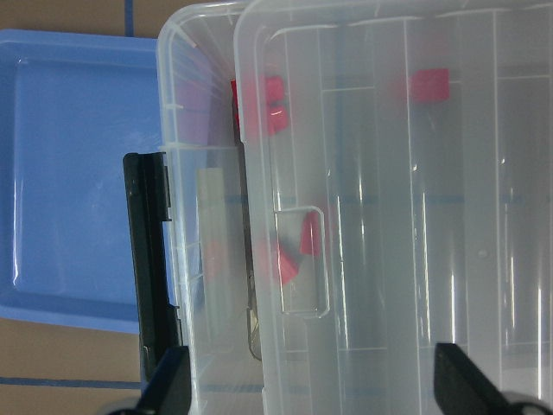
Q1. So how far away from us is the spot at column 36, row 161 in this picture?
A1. roughly 47.9 centimetres

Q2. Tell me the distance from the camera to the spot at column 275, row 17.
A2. roughly 29.1 centimetres

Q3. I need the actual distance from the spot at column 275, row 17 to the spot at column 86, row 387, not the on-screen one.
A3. roughly 48.9 centimetres

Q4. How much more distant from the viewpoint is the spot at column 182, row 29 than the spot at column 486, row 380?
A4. roughly 17.5 centimetres

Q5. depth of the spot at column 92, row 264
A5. roughly 48.8 centimetres

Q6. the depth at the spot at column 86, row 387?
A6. roughly 50.8 centimetres

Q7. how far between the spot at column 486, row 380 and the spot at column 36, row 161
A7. roughly 51.6 centimetres

